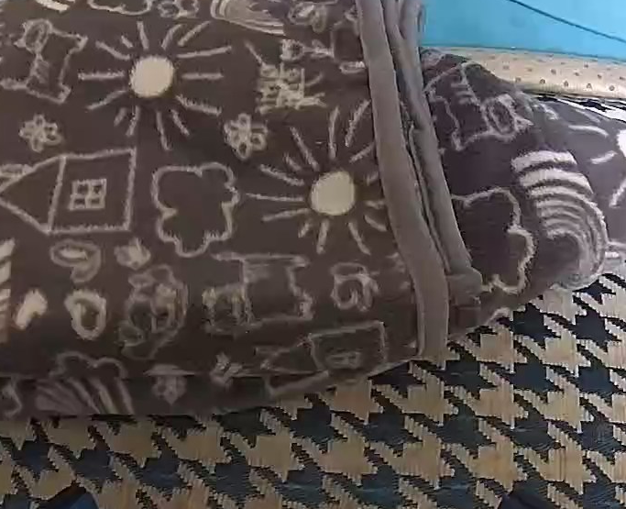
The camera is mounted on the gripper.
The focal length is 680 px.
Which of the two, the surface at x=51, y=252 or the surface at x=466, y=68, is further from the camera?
The surface at x=466, y=68.

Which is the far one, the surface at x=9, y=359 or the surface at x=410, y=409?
The surface at x=410, y=409.

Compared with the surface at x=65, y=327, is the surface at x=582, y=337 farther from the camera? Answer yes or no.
Yes.

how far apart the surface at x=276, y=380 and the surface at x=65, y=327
7.0 centimetres.

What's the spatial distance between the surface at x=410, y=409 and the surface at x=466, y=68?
12.1 centimetres.

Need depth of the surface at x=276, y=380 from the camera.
21.6 centimetres.

